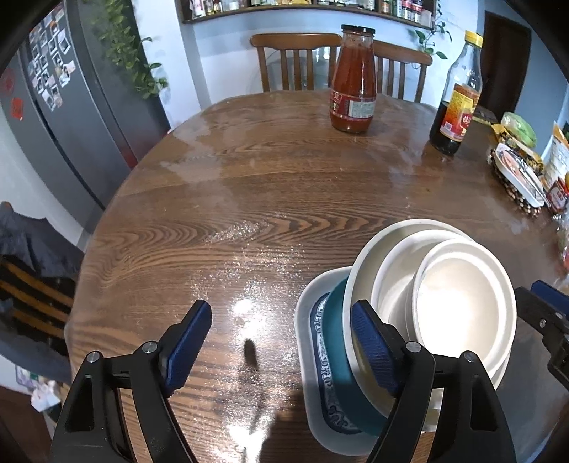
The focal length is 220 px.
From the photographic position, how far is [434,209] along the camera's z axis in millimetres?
225

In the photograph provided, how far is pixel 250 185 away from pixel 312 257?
0.401 feet

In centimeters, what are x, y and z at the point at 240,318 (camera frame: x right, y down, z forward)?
(-3.5, 6.4, 17.6)

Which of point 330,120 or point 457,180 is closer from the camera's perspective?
point 457,180

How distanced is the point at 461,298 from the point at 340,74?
31.3 centimetres

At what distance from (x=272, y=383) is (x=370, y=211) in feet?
0.639

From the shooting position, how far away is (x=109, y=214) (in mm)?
259

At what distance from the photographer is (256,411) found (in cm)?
13.3

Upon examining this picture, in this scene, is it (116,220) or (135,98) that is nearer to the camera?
(116,220)

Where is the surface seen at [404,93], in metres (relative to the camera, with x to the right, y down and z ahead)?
(0.684, -0.834, 0.870)

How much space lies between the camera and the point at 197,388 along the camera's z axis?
0.468 ft

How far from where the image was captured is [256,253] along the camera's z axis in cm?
20.8

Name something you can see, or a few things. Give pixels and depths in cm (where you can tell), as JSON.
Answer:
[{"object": "grey refrigerator", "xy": [64, 118]}, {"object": "dark vinegar bottle", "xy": [456, 94]}, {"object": "red sauce jar", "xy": [353, 80], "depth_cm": 23.7}, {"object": "teal bowl", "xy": [338, 360]}, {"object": "round dark wooden table", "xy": [248, 199], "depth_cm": 24.6}]

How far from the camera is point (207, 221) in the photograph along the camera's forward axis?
0.233m

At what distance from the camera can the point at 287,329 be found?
16.9 centimetres

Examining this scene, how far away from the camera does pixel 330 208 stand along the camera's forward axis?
0.232m

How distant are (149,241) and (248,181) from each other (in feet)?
0.465

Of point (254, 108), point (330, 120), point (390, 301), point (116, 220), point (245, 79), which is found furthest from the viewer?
point (245, 79)
